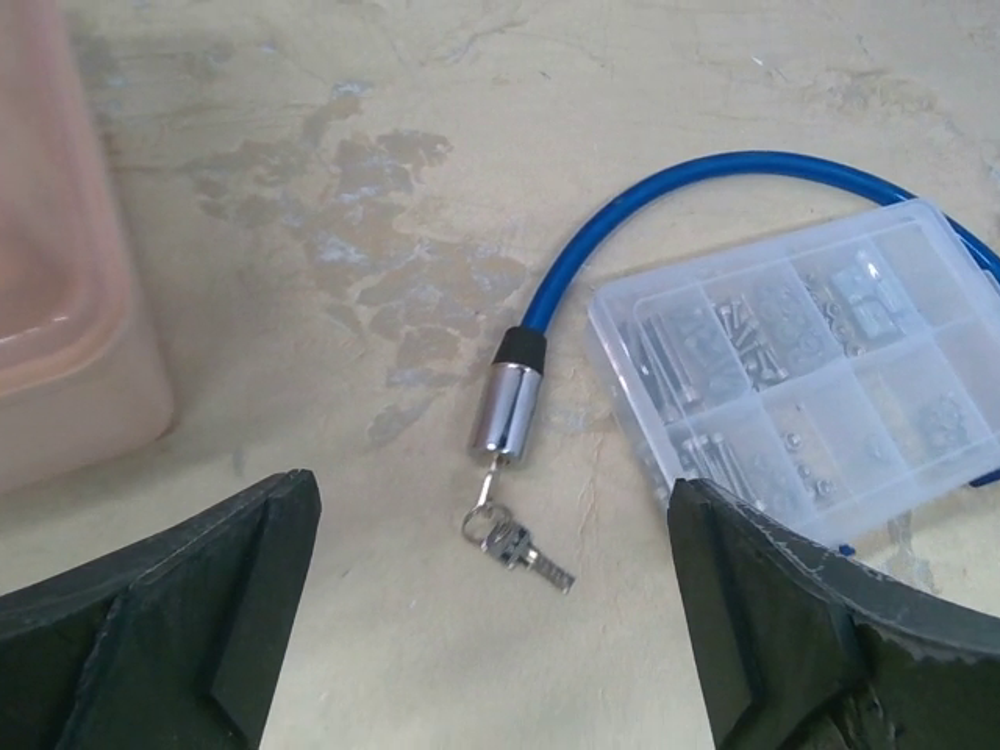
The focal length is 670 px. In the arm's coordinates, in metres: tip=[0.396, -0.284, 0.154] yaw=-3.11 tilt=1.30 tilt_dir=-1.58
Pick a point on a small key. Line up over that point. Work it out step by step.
Small key: pixel (505, 546)
Where the gripper would land: (448, 588)
Error right in the picture ≈ 0.023 m
Error up in the picture ≈ 0.017 m
Picture right, in the arm's axes = (cos(yaw), sin(yaw)) = (cos(-3.11), sin(-3.11)) = (-1.000, -0.032)
Picture up, in the arm's axes = (-sin(yaw), cos(yaw)) = (0.032, -1.000)
Move = error right * picture right + error up * picture up = 0.023 * (-1.000, -0.032) + 0.017 * (0.032, -1.000) = (-0.022, -0.018) m
New position = tip + move = (0.396, -0.284) + (-0.022, -0.018) = (0.374, -0.302) m
Distance to move = sqrt((-0.022)^2 + (-0.018)^2) = 0.028 m
Lined up already (within 0.02 m)? 0.028 >= 0.02, so no
